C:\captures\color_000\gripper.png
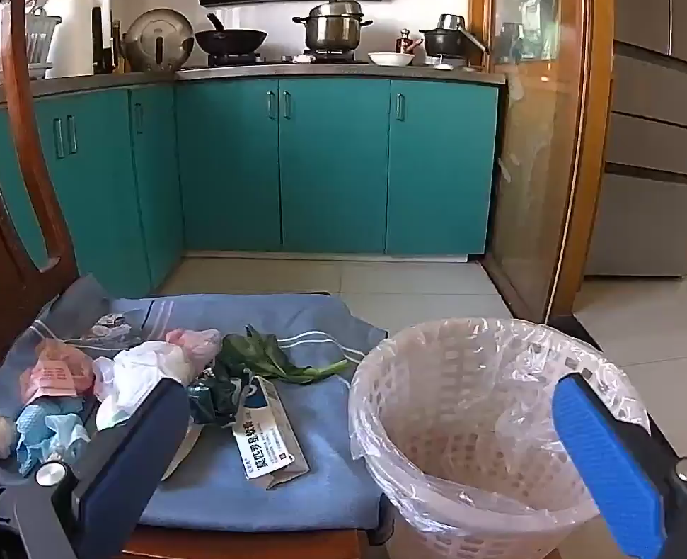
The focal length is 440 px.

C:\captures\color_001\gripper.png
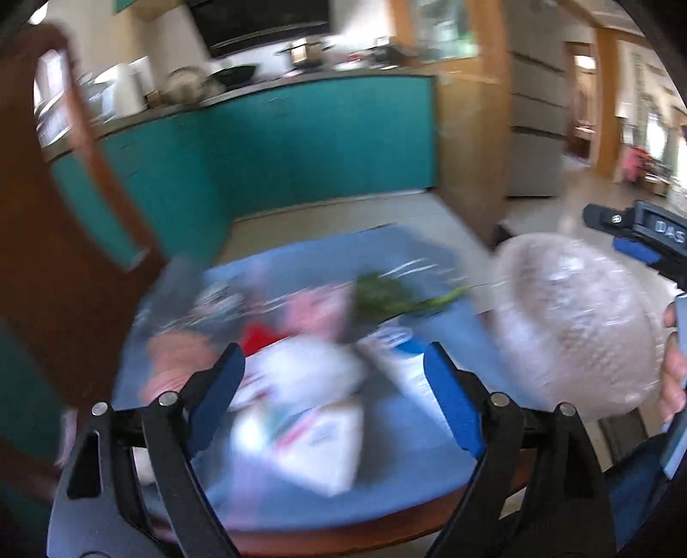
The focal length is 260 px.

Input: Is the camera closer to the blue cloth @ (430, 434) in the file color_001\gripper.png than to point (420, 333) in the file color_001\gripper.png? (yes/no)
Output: Yes.
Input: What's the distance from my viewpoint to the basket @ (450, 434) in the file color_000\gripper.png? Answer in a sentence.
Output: Relative to the camera, the basket @ (450, 434) in the file color_000\gripper.png sits at a depth of 0.497 metres.
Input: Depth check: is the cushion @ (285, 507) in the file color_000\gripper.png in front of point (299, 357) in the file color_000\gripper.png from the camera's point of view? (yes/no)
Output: Yes.
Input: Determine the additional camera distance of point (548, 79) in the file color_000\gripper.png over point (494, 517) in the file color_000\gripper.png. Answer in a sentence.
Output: The extra depth of point (548, 79) in the file color_000\gripper.png over point (494, 517) in the file color_000\gripper.png is 0.863 metres.
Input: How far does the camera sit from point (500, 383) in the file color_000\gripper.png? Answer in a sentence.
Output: The estimated depth of point (500, 383) in the file color_000\gripper.png from the camera is 0.485 metres.
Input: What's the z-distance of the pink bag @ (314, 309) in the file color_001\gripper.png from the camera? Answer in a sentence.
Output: Along the camera's viewing axis, the pink bag @ (314, 309) in the file color_001\gripper.png is 0.252 metres out.
